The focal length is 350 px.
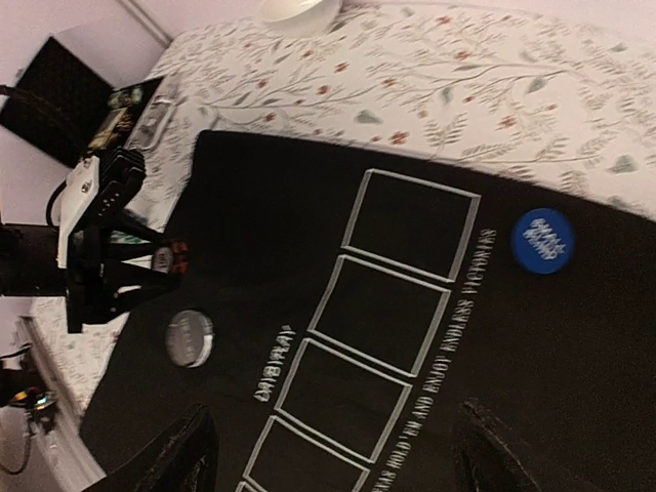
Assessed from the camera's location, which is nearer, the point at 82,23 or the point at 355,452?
the point at 355,452

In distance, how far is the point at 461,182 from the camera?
26.6 centimetres

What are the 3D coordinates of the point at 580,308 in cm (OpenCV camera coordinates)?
(18.4, 4.7, 20.9)

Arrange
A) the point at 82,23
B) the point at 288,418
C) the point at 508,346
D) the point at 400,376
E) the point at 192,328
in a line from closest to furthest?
the point at 508,346 < the point at 400,376 < the point at 288,418 < the point at 192,328 < the point at 82,23

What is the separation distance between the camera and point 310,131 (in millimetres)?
372

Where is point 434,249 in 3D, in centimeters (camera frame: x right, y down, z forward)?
(8.2, 0.4, 26.8)

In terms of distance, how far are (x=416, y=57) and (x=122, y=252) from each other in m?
0.36

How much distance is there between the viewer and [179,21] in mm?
609

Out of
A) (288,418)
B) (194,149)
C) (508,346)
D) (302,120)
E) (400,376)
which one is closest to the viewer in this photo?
(508,346)

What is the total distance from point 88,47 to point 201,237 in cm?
57.1

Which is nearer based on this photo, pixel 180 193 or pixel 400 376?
pixel 400 376

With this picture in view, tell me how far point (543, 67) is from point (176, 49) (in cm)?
68.4

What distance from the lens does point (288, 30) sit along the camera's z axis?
398mm

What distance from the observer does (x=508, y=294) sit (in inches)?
9.30

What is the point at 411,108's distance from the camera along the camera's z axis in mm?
332

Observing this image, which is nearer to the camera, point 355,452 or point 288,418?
point 355,452

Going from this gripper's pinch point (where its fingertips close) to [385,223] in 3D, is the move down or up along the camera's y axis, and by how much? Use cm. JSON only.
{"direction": "up", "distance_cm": 6.9}

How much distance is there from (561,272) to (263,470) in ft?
0.97

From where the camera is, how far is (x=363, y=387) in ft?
0.84

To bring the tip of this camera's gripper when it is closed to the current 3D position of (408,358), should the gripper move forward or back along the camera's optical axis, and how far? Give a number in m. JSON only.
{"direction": "forward", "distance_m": 0.158}

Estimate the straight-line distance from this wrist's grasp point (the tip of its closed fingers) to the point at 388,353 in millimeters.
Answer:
173

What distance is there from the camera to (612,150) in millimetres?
235

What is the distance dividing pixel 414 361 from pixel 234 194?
25.3 centimetres

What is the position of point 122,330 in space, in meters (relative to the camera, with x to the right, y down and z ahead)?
(-0.265, 0.110, 0.385)

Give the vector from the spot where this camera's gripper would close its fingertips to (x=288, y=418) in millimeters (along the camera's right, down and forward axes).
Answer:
(-36, 95, 177)

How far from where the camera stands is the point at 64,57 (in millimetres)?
472

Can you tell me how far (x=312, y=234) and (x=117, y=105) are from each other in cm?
55.8
